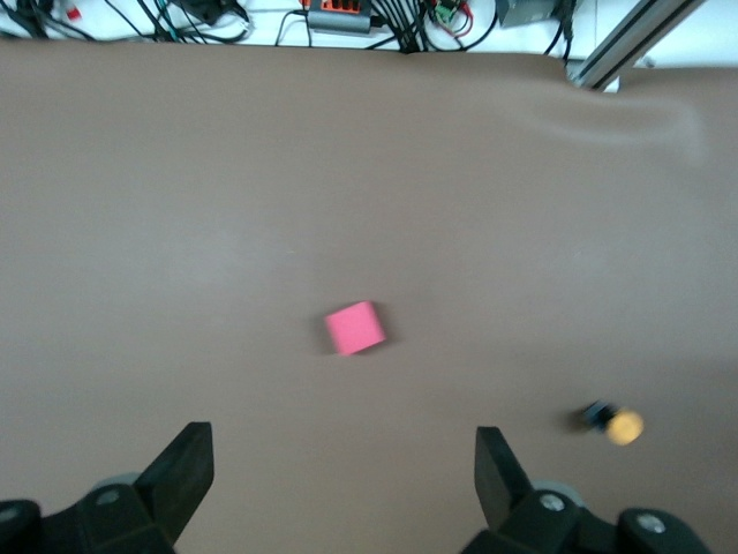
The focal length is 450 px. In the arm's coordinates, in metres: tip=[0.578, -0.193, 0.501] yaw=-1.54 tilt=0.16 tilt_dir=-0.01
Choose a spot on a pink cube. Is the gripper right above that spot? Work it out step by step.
Pink cube: at (354, 328)
Spot straight below the gripper: (364, 350)
Error right in the image ≈ -0.013 m
Error up in the image ≈ 0.029 m
Image right, in the arm's axes = (cos(yaw), sin(yaw)) = (cos(-1.54), sin(-1.54)) = (0.031, -1.000)
Image up, in the arm's axes = (-sin(yaw), cos(yaw)) = (1.000, 0.031)
Move = error right × image right + error up × image up = -0.013 × (0.031, -1.000) + 0.029 × (1.000, 0.031) = (0.029, 0.014) m
Target = tip + move = (0.578, -0.193) + (0.029, 0.014) = (0.607, -0.179) m
Distance to move = √(0.029² + 0.014²) = 0.032 m
Lined up (within 0.02 m)? 0.032 ≥ 0.02, so no
